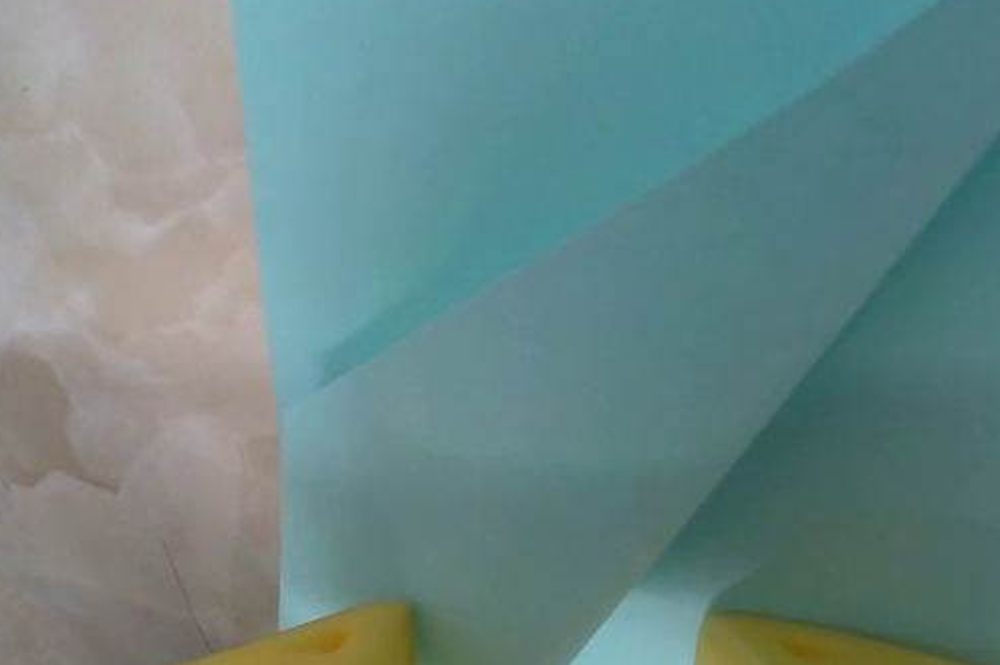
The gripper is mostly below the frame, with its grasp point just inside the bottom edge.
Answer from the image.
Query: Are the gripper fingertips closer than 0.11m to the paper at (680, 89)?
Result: Yes
